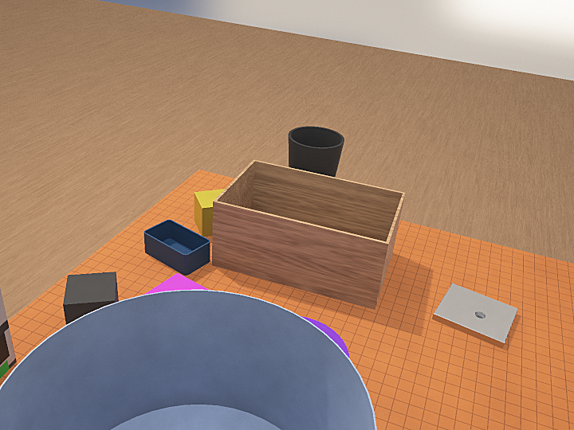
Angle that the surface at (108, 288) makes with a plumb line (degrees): 90
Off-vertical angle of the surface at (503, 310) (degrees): 90
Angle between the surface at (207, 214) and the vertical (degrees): 0
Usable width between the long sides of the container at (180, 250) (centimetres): 4
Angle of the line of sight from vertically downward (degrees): 60
